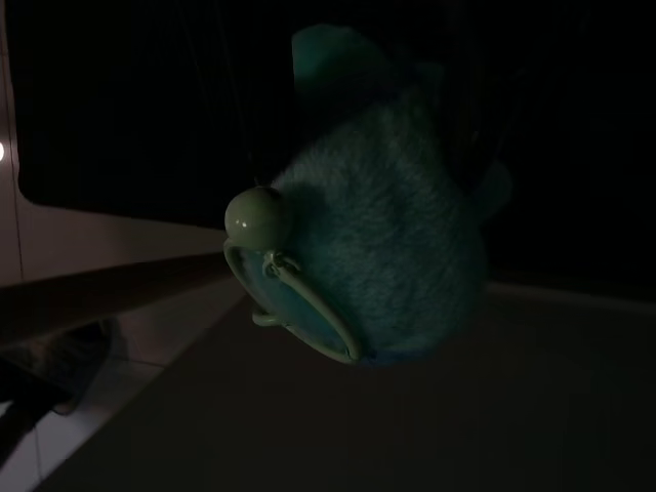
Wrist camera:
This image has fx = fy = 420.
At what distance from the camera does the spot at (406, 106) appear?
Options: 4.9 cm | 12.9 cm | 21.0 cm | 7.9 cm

7.9 cm

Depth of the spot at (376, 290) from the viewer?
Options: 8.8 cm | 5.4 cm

8.8 cm

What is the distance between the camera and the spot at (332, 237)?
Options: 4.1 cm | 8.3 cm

8.3 cm

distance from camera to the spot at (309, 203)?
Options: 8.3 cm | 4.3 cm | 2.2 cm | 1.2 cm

8.3 cm

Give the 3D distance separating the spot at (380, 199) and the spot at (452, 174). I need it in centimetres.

1.6 cm.

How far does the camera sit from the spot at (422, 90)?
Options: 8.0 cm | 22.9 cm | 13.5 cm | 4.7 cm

8.0 cm

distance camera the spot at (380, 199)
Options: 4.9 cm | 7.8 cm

7.8 cm

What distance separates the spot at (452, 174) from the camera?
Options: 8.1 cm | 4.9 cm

8.1 cm

